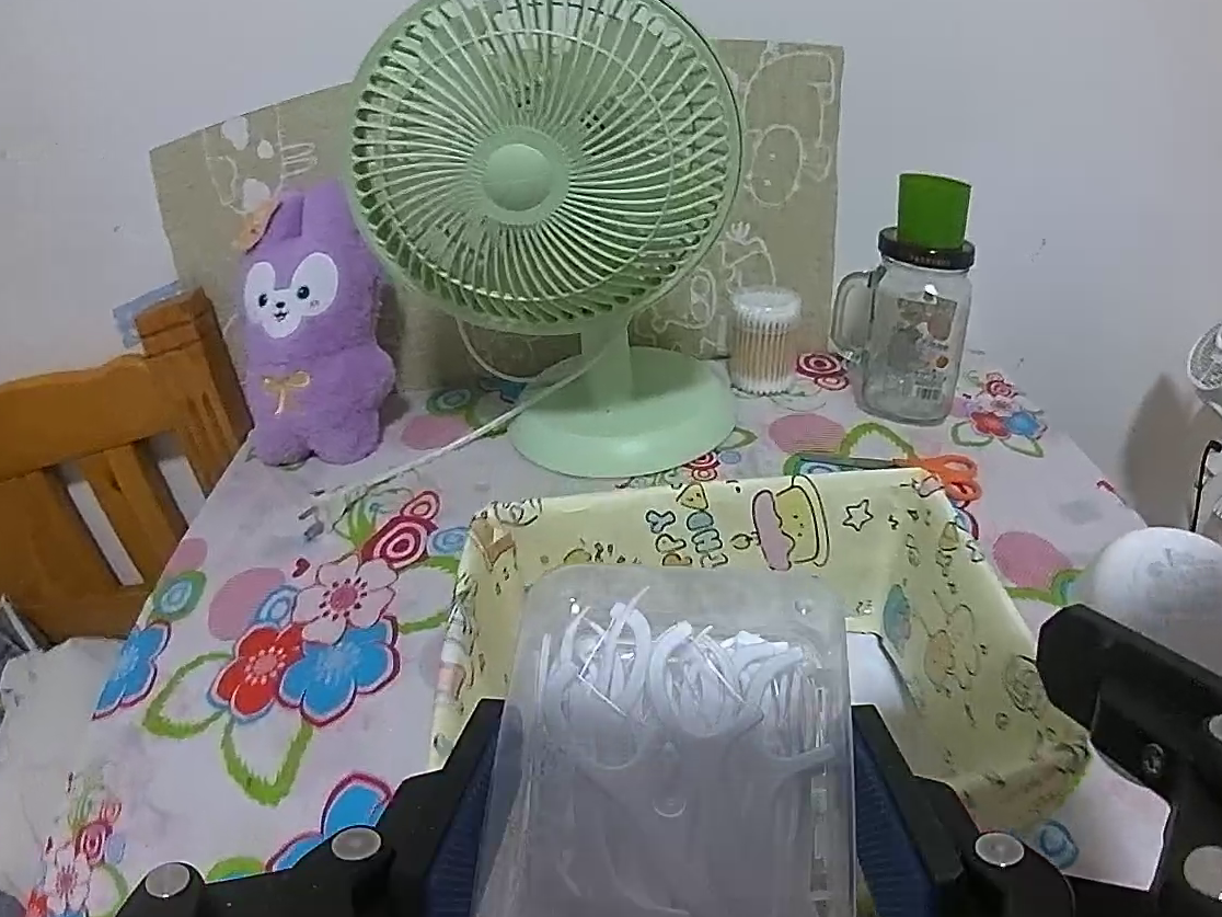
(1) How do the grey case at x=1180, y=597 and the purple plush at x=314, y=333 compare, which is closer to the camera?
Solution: The nearer one is the grey case.
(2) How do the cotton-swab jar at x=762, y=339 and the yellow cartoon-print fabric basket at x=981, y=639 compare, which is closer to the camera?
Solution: The nearer one is the yellow cartoon-print fabric basket.
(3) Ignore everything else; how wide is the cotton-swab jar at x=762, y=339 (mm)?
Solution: About 54 millimetres, judging by the image.
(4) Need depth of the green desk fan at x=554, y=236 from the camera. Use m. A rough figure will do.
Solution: Somewhere near 0.31 metres.
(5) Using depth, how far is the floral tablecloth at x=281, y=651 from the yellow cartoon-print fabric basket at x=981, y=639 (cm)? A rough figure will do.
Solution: About 36 centimetres.
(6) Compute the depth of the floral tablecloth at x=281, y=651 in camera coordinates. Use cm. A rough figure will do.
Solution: Roughly 34 centimetres from the viewpoint.
